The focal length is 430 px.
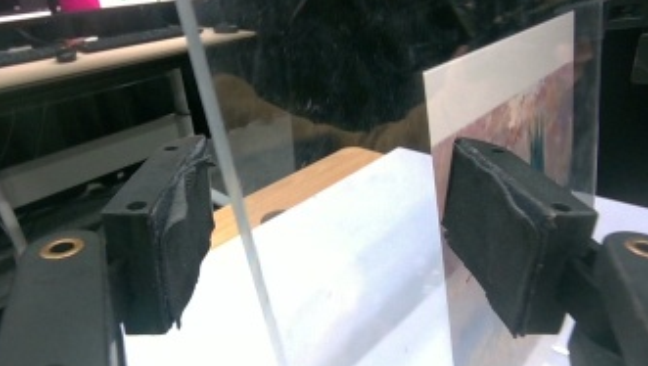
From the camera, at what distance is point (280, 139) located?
0.10 meters

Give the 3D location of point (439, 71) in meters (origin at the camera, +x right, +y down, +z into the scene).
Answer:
(0.032, -0.031, 0.120)

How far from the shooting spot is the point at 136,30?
1642 mm

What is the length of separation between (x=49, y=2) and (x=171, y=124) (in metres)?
0.62

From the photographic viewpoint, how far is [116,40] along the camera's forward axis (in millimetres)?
1434

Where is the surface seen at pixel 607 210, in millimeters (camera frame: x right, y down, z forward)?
(318, 31, 489)

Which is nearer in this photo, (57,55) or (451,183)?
(451,183)

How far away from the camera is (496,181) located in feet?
0.31

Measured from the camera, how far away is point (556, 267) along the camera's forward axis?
0.08 m

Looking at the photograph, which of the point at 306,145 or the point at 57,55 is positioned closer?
the point at 306,145

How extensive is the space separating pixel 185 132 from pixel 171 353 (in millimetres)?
1634

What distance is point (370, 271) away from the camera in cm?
12.0

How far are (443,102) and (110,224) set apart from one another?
0.09 m

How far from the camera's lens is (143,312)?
8.0 cm

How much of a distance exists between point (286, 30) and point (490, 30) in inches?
3.13

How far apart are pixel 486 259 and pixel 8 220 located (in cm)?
172.6

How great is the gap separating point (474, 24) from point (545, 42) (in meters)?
0.05

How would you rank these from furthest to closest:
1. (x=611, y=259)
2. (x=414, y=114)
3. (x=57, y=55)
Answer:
(x=57, y=55)
(x=414, y=114)
(x=611, y=259)

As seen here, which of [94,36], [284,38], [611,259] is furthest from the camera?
[94,36]

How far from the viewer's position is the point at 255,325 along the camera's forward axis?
0.36 meters

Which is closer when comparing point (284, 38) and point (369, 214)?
point (284, 38)

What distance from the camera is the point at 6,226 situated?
1.41 metres

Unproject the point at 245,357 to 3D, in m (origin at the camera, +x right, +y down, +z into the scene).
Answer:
(-0.062, 0.138, 0.333)
